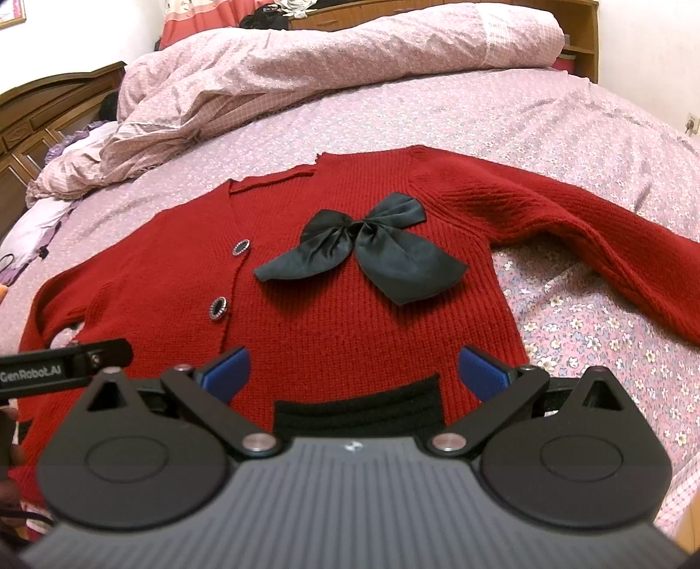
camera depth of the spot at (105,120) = 1226 mm
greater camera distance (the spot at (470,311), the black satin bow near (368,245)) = The black satin bow near (368,245)
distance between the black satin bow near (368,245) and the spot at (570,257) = 167 mm
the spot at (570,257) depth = 217 mm
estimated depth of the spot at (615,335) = 161 mm
